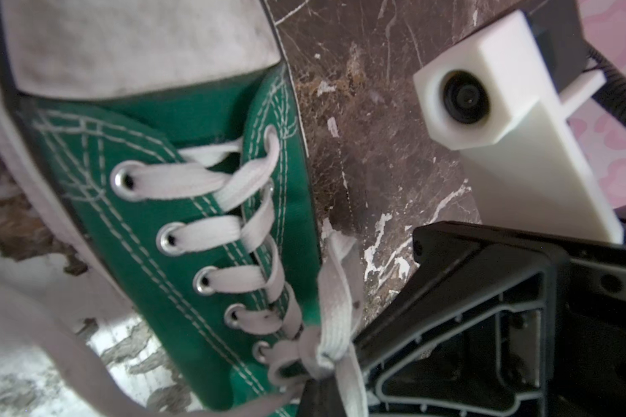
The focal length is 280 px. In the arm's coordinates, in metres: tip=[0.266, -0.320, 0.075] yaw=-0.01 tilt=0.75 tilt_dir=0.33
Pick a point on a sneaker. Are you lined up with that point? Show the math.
Sneaker: pixel (130, 243)
Spot straight below the gripper: (295, 379)
Error right in the image ≈ -0.042 m
Error up in the image ≈ 0.052 m
Image right, in the arm's axes = (cos(yaw), sin(yaw)) = (cos(-0.01), sin(-0.01)) = (1.000, -0.010)
Image up, in the arm's axes = (-sin(yaw), cos(yaw)) = (0.010, 1.000)
Move = error right · image right + error up · image up = -0.042 · (1.000, -0.010) + 0.052 · (0.010, 1.000) = (-0.041, 0.052) m
New position = tip + move = (0.266, -0.320) + (-0.041, 0.052) = (0.225, -0.268) m
Distance to move = √((-0.041)² + 0.052²) = 0.066 m
Lined up (within 0.02 m)? 0.066 ≥ 0.02, so no
